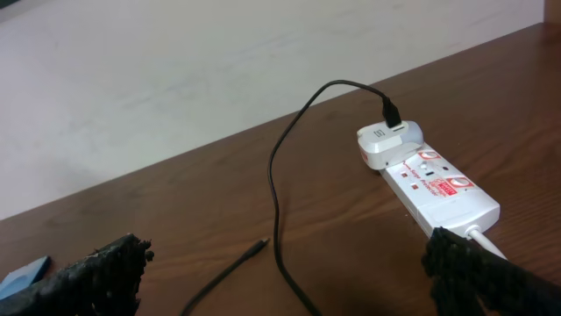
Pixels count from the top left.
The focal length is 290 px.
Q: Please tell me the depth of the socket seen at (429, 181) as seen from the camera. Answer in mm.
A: 286
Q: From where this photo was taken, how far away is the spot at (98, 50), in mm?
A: 531
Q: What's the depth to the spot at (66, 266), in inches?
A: 17.7
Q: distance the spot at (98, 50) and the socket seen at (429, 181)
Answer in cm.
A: 59.2
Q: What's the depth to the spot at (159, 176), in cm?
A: 60.4
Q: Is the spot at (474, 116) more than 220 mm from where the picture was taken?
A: Yes.
